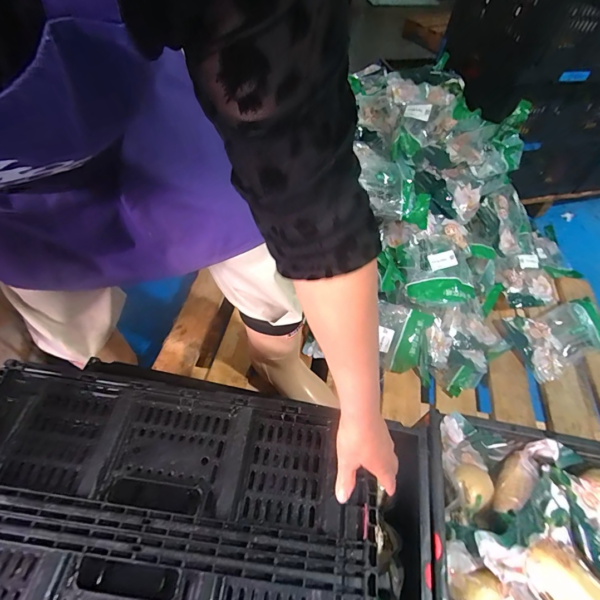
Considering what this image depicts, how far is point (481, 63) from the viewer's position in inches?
45.63

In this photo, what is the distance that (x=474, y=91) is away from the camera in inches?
47.31

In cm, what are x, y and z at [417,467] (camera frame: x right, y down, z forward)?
(19.1, 27.4, 57.2)

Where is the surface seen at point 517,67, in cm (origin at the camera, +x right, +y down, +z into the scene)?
(64.6, -68.9, 103.9)

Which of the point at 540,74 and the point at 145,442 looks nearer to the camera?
the point at 145,442

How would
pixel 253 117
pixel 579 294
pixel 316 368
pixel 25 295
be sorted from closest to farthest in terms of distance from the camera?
pixel 253 117
pixel 25 295
pixel 316 368
pixel 579 294

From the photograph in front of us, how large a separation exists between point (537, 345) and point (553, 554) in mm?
583

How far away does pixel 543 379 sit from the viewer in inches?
36.53

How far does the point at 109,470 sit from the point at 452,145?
0.996m

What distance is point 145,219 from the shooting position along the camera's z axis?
1.733 ft

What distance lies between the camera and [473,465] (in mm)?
638

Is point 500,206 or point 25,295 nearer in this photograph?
point 25,295

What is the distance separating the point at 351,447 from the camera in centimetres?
42.2

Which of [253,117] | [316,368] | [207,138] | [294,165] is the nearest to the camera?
[253,117]

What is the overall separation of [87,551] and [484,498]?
23.06 inches

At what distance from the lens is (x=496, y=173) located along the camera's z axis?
925 millimetres

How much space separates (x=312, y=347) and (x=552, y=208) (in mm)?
1452

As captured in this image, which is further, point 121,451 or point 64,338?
point 64,338

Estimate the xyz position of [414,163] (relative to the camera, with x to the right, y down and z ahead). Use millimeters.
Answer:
(309, -368, 948)

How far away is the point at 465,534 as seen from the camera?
21.19 inches

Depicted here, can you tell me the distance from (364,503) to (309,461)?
94mm

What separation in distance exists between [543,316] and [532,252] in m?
0.191

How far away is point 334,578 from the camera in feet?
1.419
